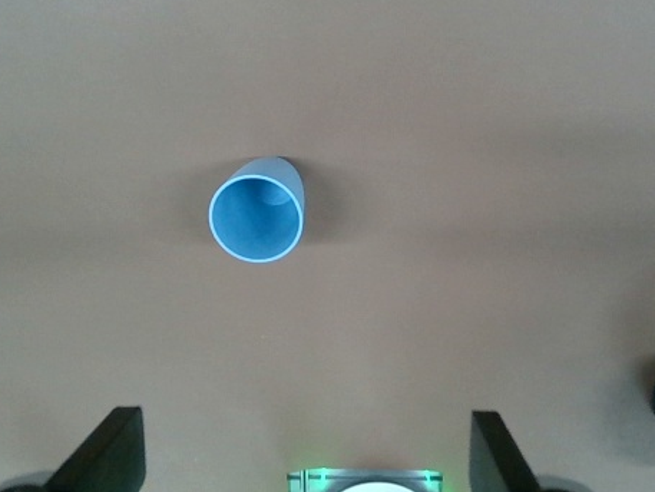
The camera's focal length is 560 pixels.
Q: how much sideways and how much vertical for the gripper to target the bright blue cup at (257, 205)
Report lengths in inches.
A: 2.9 left, 1.2 up
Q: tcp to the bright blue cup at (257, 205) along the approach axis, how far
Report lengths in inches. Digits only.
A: 15.1
